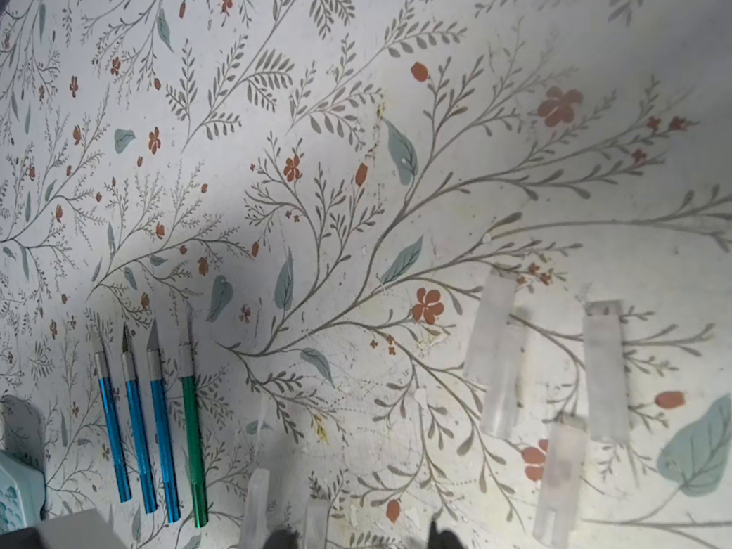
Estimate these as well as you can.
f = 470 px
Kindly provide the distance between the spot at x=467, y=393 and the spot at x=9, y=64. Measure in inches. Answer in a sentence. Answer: The segment joining the spot at x=467, y=393 and the spot at x=9, y=64 has a length of 22.7 in.
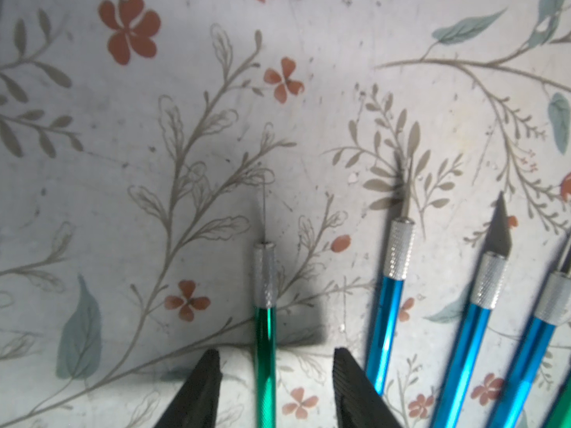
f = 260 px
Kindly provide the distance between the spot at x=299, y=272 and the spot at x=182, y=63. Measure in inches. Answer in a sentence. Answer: The segment joining the spot at x=299, y=272 and the spot at x=182, y=63 has a length of 2.9 in.
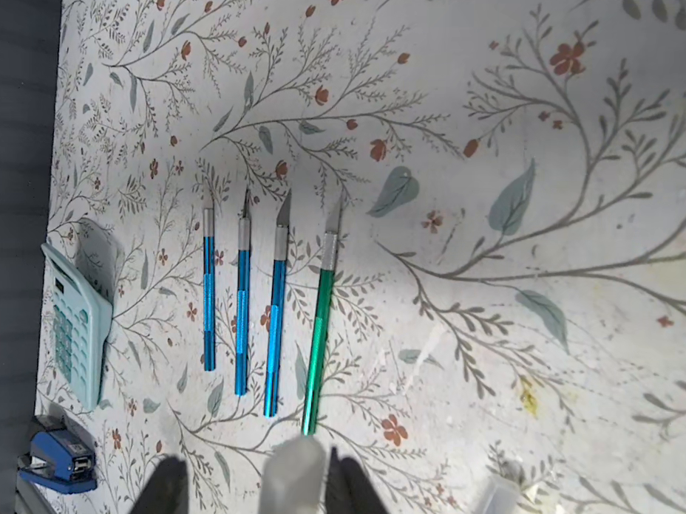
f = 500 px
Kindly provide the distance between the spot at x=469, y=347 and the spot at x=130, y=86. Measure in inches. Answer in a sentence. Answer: The segment joining the spot at x=469, y=347 and the spot at x=130, y=86 has a length of 16.0 in.
